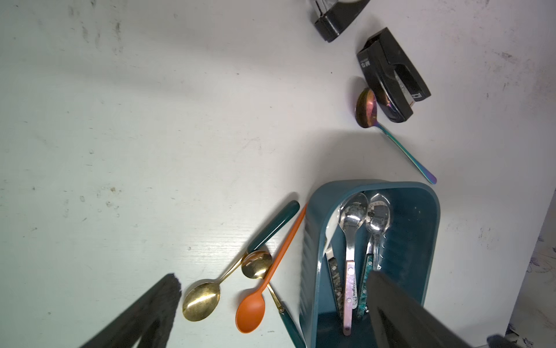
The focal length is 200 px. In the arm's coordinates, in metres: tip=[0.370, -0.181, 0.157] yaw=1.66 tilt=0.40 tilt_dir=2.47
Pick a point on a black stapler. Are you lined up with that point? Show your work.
Black stapler: at (394, 80)
Going straight down, the gripper lands at: (241, 194)
Gap right in the image ≈ 0.180 m
Gap up in the image ≈ 0.123 m
Image right, in the arm's axes = (cos(yaw), sin(yaw)) = (cos(1.66), sin(1.66)) = (-0.089, 0.996)
Image up, in the arm's axes = (-sin(yaw), cos(yaw)) = (-0.996, -0.089)
Move = gap right * image right + gap up * image up = 0.180 * (-0.089, 0.996) + 0.123 * (-0.996, -0.089) = (-0.139, 0.168) m
Target = tip + move = (0.370, -0.181) + (-0.139, 0.168) = (0.231, -0.013) m
Distance to move = sqrt((-0.139)^2 + 0.168^2) = 0.218 m
Lined up (within 0.02 m)? 0.218 >= 0.02, so no
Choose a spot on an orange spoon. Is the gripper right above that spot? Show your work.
Orange spoon: at (250, 313)
Going straight down, the gripper lands at: (241, 194)
Gap right in the image ≈ 0.005 m
Gap up in the image ≈ -0.153 m
Image right, in the arm's axes = (cos(yaw), sin(yaw)) = (cos(1.66), sin(1.66)) = (-0.089, 0.996)
Image up, in the arm's axes = (-sin(yaw), cos(yaw)) = (-0.996, -0.089)
Move = gap right * image right + gap up * image up = 0.005 * (-0.089, 0.996) + (-0.153) * (-0.996, -0.089) = (0.152, 0.019) m
Target = tip + move = (0.370, -0.181) + (0.152, 0.019) = (0.522, -0.162) m
Distance to move = sqrt(0.152^2 + 0.019^2) = 0.153 m
Lined up (within 0.02 m)? 0.153 >= 0.02, so no
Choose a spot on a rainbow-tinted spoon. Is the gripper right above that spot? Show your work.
Rainbow-tinted spoon: at (365, 108)
Going straight down, the gripper lands at: (241, 194)
Gap right in the image ≈ 0.155 m
Gap up in the image ≈ 0.096 m
Image right, in the arm's axes = (cos(yaw), sin(yaw)) = (cos(1.66), sin(1.66)) = (-0.089, 0.996)
Image up, in the arm's axes = (-sin(yaw), cos(yaw)) = (-0.996, -0.089)
Move = gap right * image right + gap up * image up = 0.155 * (-0.089, 0.996) + 0.096 * (-0.996, -0.089) = (-0.109, 0.146) m
Target = tip + move = (0.370, -0.181) + (-0.109, 0.146) = (0.261, -0.035) m
Distance to move = sqrt((-0.109)^2 + 0.146^2) = 0.182 m
Lined up (within 0.02 m)? 0.182 >= 0.02, so no
